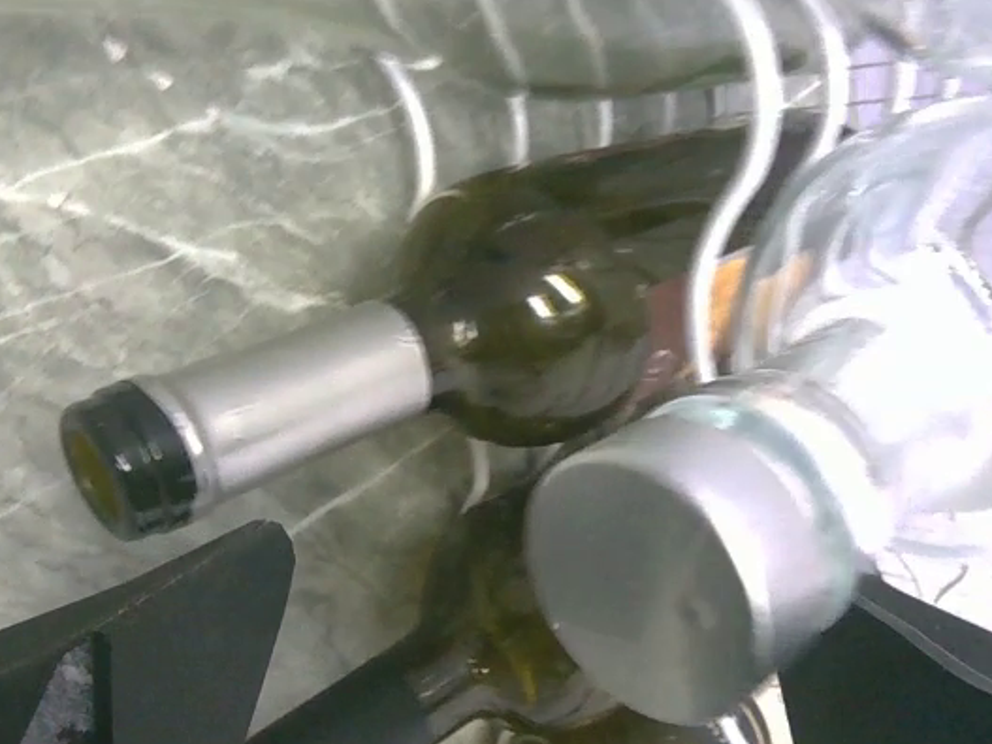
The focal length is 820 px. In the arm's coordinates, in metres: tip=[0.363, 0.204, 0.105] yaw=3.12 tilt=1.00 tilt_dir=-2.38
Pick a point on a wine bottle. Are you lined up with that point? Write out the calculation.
Wine bottle: at (509, 341)
Spot straight below the gripper: (245, 449)
Gap right in the image ~ 0.038 m
Gap up in the image ~ 0.030 m
Image right, in the arm's axes = (cos(yaw), sin(yaw)) = (cos(3.12), sin(3.12)) = (-1.000, 0.022)
Image up, in the arm's axes = (-sin(yaw), cos(yaw)) = (-0.022, -1.000)
Move = gap right * image right + gap up * image up = 0.038 * (-1.000, 0.022) + 0.030 * (-0.022, -1.000) = (-0.039, -0.029) m
Target = tip + move = (0.363, 0.204) + (-0.039, -0.029) = (0.324, 0.175) m
Distance to move = sqrt((-0.039)**2 + (-0.029)**2) = 0.049 m
Lined up (within 0.02 m)? 0.049 >= 0.02, so no
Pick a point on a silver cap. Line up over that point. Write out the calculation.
Silver cap: at (691, 552)
Spot straight below the gripper: (245, 449)
Gap right in the image ~ -0.027 m, after correcting for the viewing angle (in raw pixels, the point is right of the landing spot)
Gap up in the image ~ 0.019 m, after correcting for the viewing angle (in raw pixels, the point is below the landing spot)
Image right, in the arm's axes = (cos(yaw), sin(yaw)) = (cos(3.12), sin(3.12)) = (-1.000, 0.022)
Image up, in the arm's axes = (-sin(yaw), cos(yaw)) = (-0.022, -1.000)
Move = gap right * image right + gap up * image up = -0.027 * (-1.000, 0.022) + 0.019 * (-0.022, -1.000) = (0.027, -0.020) m
Target = tip + move = (0.363, 0.204) + (0.027, -0.020) = (0.390, 0.184) m
Distance to move = sqrt(0.027**2 + (-0.020)**2) = 0.034 m
Lined up to begin with (within 0.02 m)? 0.034 >= 0.02, so no
